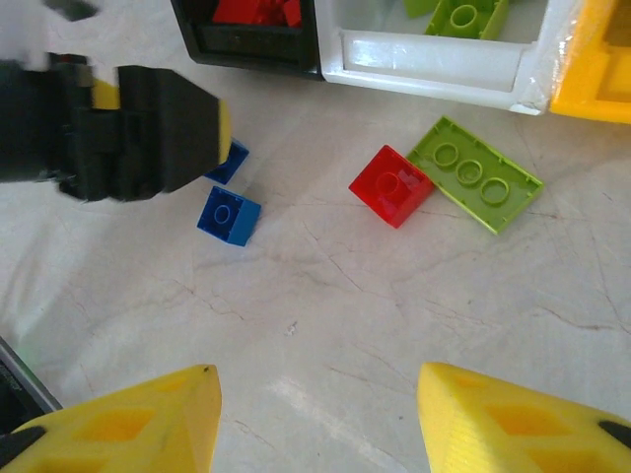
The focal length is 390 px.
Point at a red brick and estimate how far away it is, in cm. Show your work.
Position in the image: (391, 183)
Opposite edges: (367, 165), (417, 208)
Size in pixels = sqrt((417 - 367)**2 + (208 - 165)**2) = 66 px
True size ~ 3.6 cm
Depth = focal length * true size / size in pixels = 390 * 3.6 / 66 = 21.3 cm
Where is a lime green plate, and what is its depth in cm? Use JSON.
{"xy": [475, 172], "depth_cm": 20.0}
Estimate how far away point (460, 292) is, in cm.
20.3
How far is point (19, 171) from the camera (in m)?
0.175
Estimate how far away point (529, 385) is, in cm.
18.2
